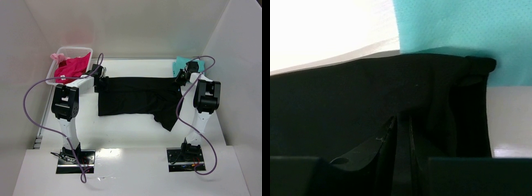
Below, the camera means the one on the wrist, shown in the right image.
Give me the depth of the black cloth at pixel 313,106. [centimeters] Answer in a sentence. The camera sees the black cloth at pixel 313,106 at a depth of 19.6 cm.
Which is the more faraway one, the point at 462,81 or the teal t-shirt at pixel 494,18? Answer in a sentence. From the camera's viewpoint, the farther of the point at 462,81 and the teal t-shirt at pixel 494,18 is the point at 462,81.
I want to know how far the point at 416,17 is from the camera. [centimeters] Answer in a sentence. Along the camera's viewing axis, the point at 416,17 is 11.5 cm out.
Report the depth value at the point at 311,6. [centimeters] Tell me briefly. The depth at the point at 311,6 is 16.6 cm.
